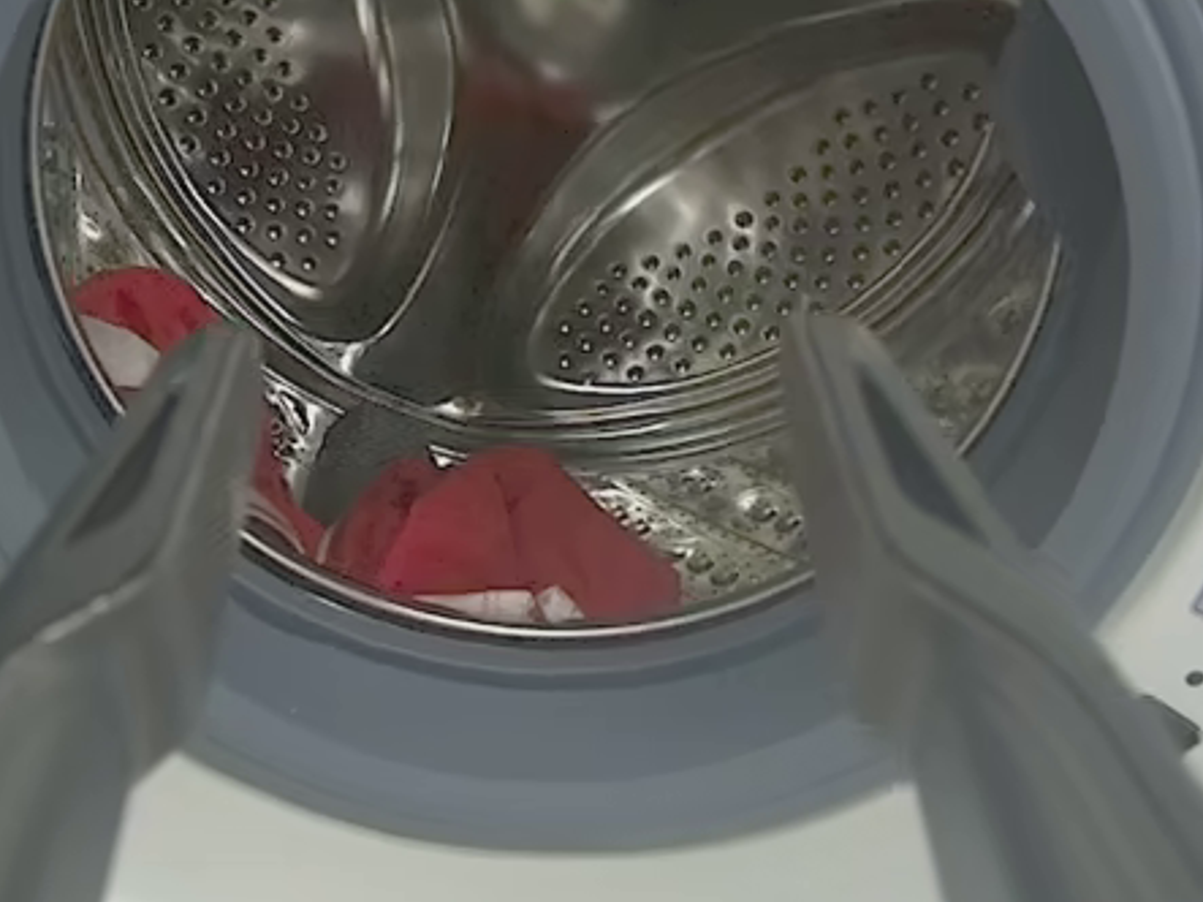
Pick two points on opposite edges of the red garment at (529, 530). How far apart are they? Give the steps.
Real size ≈ 13.4 cm
Endpoints: (350, 510), (645, 544)
Apparent size = √((645 - 350)² + (544 - 510)²) = 297 px
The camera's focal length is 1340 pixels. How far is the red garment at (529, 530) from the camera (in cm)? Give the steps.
Distance = focal length · real size / apparent size = 1340 · 13.4 / 297 = 60.5 cm
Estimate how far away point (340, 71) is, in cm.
71.7
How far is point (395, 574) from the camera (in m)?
0.554
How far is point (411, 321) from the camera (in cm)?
77.4
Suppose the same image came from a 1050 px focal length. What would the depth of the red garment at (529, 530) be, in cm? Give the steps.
Distance = focal length · real size / apparent size = 1050 · 13.4 / 297 = 47.4 cm
